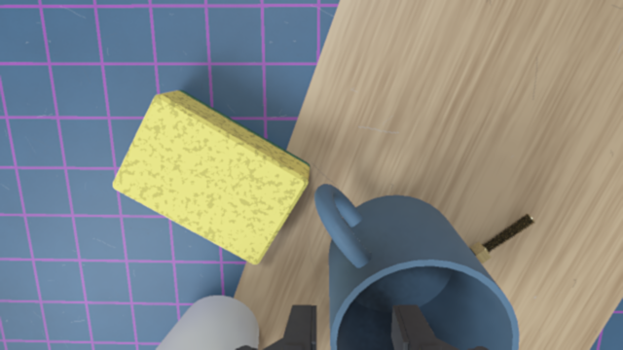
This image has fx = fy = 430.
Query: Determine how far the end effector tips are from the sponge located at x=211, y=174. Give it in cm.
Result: About 11.9 cm from the sponge located at x=211, y=174.
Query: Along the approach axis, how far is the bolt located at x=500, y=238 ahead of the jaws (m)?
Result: About 0.116 m.
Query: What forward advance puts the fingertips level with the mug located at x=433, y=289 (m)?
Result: Roughly 0.120 m.
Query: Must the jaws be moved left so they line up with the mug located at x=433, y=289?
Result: No.
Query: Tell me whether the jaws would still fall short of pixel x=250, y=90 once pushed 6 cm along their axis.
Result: Yes.
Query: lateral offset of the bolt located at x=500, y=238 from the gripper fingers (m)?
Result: Best guess: 0.104 m right.
